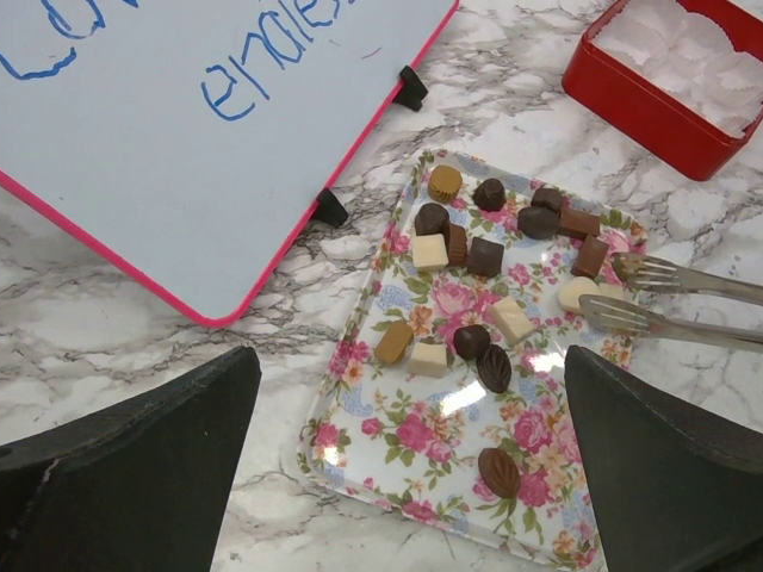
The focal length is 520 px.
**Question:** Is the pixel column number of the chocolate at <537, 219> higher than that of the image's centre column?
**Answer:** yes

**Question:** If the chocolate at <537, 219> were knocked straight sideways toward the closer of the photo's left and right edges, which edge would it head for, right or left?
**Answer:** right

